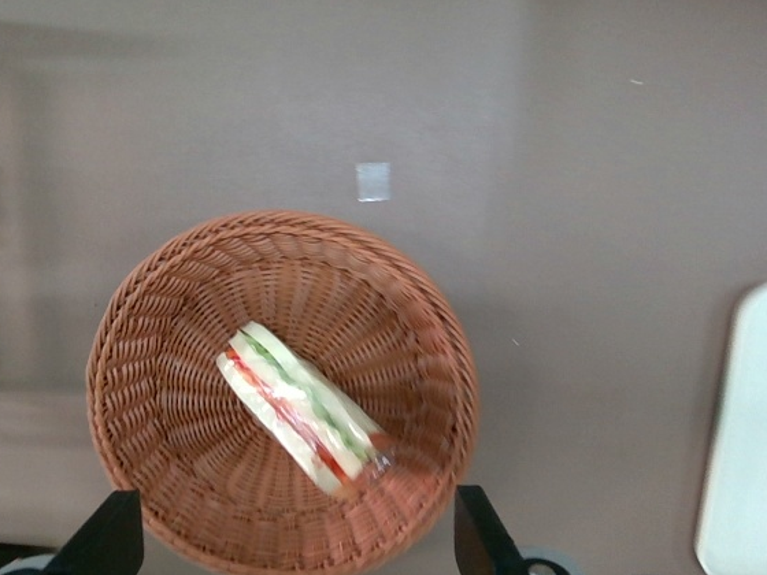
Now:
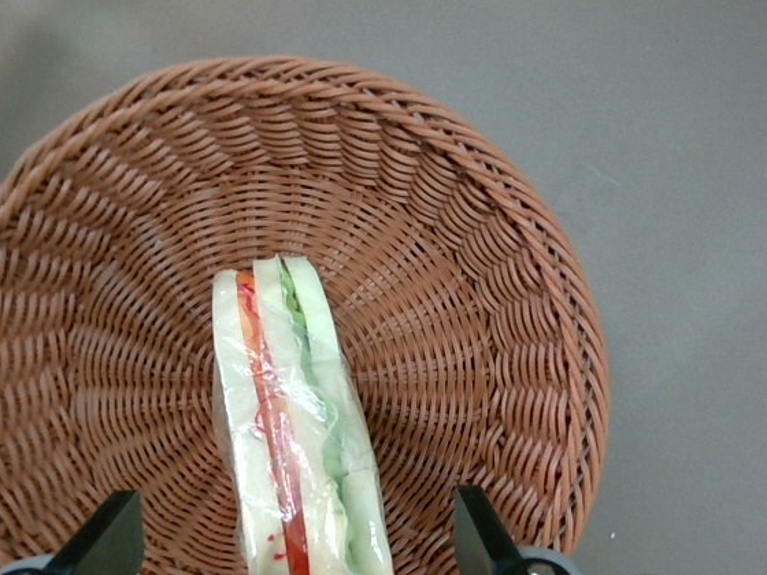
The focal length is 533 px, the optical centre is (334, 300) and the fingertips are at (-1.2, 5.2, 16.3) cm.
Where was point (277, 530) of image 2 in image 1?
[313, 455]
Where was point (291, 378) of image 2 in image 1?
[280, 387]
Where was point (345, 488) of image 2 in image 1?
[331, 418]
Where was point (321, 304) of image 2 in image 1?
[275, 344]
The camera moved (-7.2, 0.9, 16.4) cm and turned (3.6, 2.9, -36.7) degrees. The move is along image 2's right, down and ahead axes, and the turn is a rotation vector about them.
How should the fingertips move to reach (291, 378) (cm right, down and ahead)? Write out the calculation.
Same point in image 1: (280, 387)
Lens distortion: small
Without the rotation = (280, 387) rotated by (-3.6, -2.9, 36.7) degrees = (201, 361)
Parallax in x = 201 - 291 = -90 px
Pixels from centre = 201 - 334 = -133 px
Depth = (focal length * move right - pixels from centre * move ahead) / parallax = (533 * (-7.2) - (-133) * 16.4) / (-90) = (-3837.6 - (-2181.2)) / (-90) = -1656.4 / (-90) = 18.4 cm
Right of the camera = (x - centre x) * depth / focal length = (291 - 334) * 18.4 / 533 = -1.5 cm
Down from the camera = (y - centre y) * depth / focal length = (378 - 300) * 18.4 / 533 = 2.7 cm
Offset = (right, down, depth) - fingertips = (-1.5, 2.7, 18.4) - (-1.2, 5.2, 16.3) = (-0.3, -2.5, 2.1) cm
Between the fingers? no
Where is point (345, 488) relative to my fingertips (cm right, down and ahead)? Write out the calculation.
Same point in image 1: (331, 418)
Lens distortion: small
Without the rotation = (331, 418) rotated by (-3.6, -2.9, 36.7) degrees = (224, 418)
Parallax in x = 224 - 345 = -121 px
Pixels from centre = 224 - 334 = -110 px
Depth = (focal length * move right - pixels from centre * move ahead) / parallax = (533 * (-7.2) - (-110) * 16.4) / (-121) = (-3837.6 - (-1804)) / (-121) = -2033.6 / (-121) = 16.8 cm
Right of the camera = (x - centre x) * depth / focal length = (345 - 334) * 16.8 / 533 = 0.3 cm
Down from the camera = (y - centre y) * depth / focal length = (488 - 300) * 16.8 / 533 = 5.9 cm
Offset = (right, down, depth) - fingertips = (0.3, 5.9, 16.8) - (-1.2, 5.2, 16.3) = (1.5, 0.7, 0.5) cm
Between the fingers? yes
